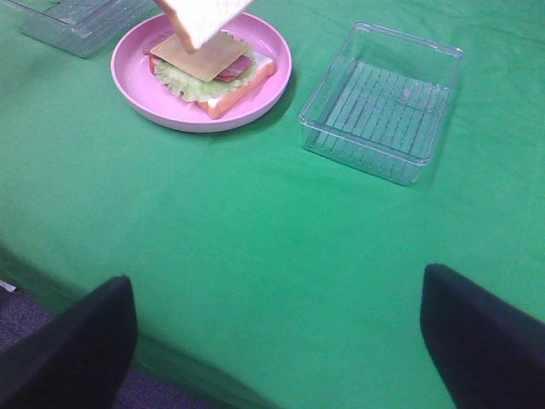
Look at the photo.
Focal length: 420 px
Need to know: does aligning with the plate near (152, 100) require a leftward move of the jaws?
Yep.
